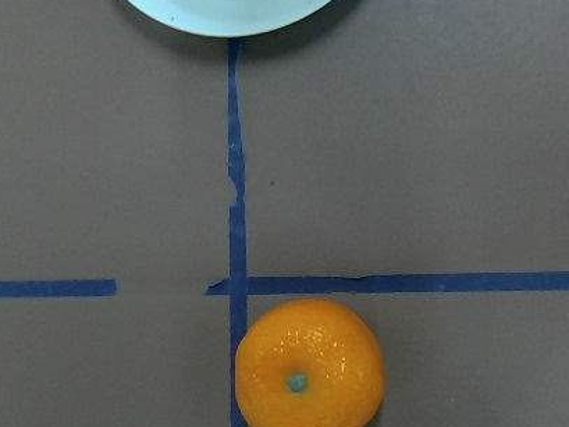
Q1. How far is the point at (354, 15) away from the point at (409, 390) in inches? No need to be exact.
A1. 8 inches

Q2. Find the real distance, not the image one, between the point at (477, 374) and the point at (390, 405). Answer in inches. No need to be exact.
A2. 2 inches

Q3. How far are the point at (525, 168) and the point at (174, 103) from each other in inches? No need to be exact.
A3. 8 inches

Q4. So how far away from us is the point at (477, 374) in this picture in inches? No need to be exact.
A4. 13 inches

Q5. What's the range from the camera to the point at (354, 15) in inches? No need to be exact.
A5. 14 inches

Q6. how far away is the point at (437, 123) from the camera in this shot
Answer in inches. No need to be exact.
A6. 14 inches

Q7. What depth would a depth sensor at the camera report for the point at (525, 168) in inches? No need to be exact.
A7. 13 inches

